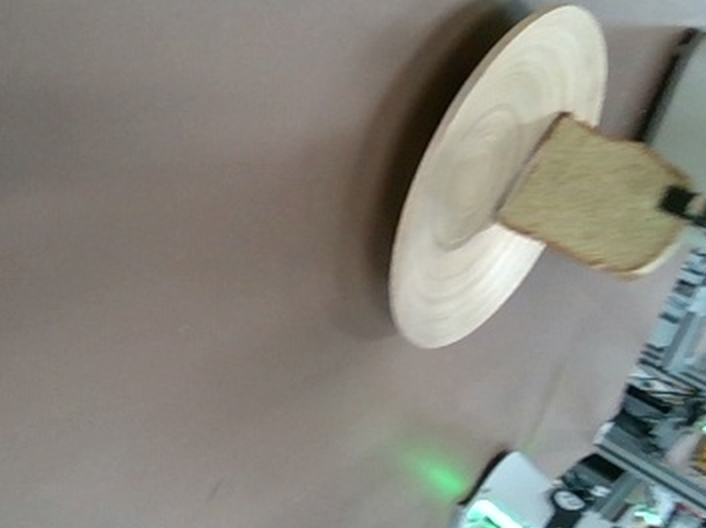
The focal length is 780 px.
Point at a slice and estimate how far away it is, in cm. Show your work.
Location: (589, 193)
Edge pixels: (528, 164), (680, 235)
Span in the image = √((680 - 528)² + (235 - 164)²) = 168 px
True span ≈ 14.0 cm
Distance from the camera = focal length · true span / span in the image = 780 · 14.0 / 168 = 65.0 cm
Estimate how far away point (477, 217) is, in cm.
69.6
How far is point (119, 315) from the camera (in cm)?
44.0
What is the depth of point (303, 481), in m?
0.718
